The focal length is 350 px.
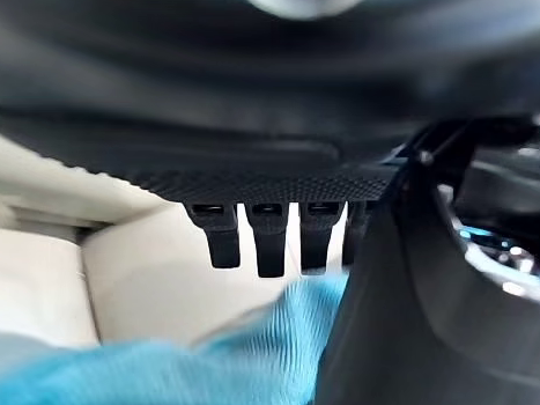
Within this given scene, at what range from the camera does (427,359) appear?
6.2 cm

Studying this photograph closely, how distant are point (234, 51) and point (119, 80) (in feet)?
0.06

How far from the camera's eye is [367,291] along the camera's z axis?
0.07 metres

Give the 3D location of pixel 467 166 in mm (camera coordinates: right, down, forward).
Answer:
(37, -7, 64)

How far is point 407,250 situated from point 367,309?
18 mm

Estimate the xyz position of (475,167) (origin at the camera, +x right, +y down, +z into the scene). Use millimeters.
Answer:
(38, -7, 63)

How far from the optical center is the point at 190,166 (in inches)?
2.80

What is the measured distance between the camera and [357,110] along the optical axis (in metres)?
0.06

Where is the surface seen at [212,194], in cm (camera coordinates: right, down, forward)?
(-1.5, -0.2, 9.6)

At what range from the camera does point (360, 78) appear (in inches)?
2.09

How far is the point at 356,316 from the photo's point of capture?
7.7 cm

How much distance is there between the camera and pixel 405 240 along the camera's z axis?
0.215 feet

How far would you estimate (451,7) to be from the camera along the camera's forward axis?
0.155 ft

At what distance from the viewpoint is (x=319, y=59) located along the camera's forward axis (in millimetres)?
52

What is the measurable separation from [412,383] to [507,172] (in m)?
0.04

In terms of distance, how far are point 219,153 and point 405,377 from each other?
57mm

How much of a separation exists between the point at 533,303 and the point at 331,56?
48 millimetres

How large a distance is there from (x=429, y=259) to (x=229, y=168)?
4.3 cm
